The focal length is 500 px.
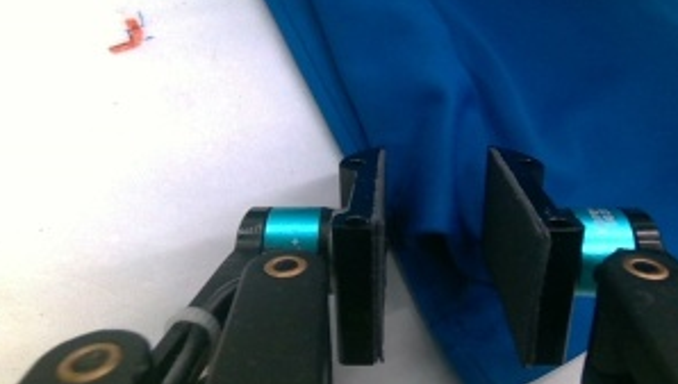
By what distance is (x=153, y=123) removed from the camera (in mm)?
120

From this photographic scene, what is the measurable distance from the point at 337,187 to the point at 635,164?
79 mm

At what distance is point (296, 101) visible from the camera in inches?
4.98

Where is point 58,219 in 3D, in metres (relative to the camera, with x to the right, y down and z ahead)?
(-0.057, 0.006, 0.108)

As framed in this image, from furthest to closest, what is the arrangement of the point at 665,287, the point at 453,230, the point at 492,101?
1. the point at 492,101
2. the point at 453,230
3. the point at 665,287

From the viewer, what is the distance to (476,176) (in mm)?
109

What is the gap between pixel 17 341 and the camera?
0.321ft

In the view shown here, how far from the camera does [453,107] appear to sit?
11.0 cm

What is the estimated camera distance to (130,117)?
0.120m

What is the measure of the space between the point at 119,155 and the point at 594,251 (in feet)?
0.326

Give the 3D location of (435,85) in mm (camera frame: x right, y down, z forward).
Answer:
(23, -25, 114)

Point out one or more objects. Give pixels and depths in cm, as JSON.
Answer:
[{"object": "small red scrap", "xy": [137, 35], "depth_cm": 13.0}]

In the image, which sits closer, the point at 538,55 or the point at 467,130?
the point at 467,130

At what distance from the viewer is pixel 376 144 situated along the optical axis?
11.5 cm

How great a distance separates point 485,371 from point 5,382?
9.1 centimetres

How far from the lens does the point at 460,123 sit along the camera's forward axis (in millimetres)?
112

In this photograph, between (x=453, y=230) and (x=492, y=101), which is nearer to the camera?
(x=453, y=230)

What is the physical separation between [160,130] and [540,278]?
0.295ft
